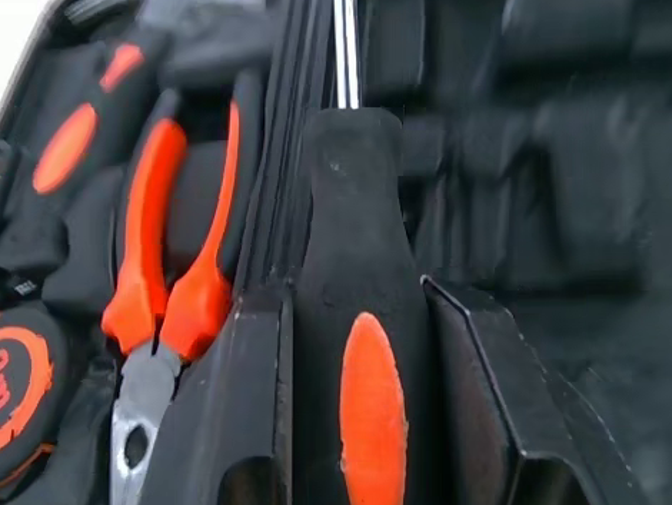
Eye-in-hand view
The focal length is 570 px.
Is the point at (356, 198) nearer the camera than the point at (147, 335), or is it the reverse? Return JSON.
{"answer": "point at (356, 198)"}
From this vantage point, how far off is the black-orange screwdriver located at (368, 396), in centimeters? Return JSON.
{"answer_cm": 7.3}
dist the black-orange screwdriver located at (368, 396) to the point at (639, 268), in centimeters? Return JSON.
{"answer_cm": 9.4}
